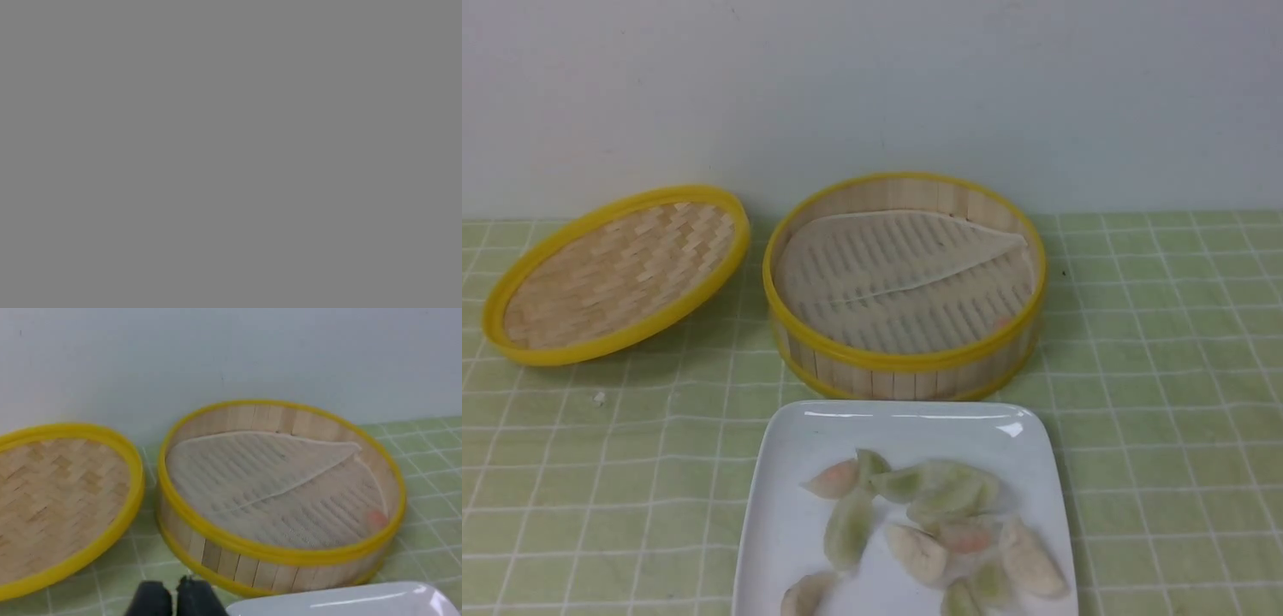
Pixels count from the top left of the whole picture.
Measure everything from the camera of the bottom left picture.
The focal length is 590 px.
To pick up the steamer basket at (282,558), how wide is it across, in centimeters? 24.8
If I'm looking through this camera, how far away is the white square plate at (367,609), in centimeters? 54.8
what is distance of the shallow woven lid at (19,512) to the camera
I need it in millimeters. 614
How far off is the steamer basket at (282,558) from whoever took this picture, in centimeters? 52.2
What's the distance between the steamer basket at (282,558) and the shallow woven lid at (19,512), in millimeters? 275
